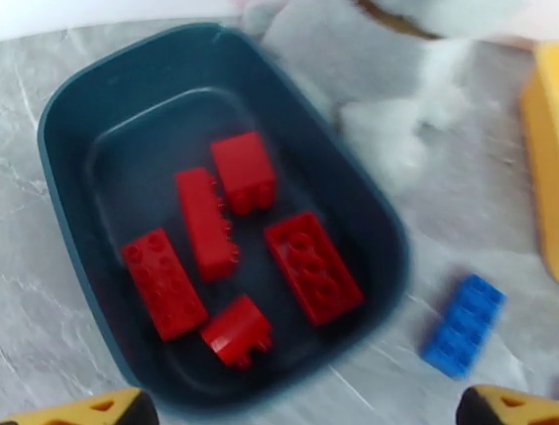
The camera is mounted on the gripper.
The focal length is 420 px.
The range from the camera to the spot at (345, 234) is 267 millimetres.
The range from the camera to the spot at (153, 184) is 287 millimetres.
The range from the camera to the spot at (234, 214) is 280 millimetres.
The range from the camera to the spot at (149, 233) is 253 millimetres.
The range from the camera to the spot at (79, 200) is 258 millimetres.
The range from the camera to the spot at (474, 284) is 246 millimetres.
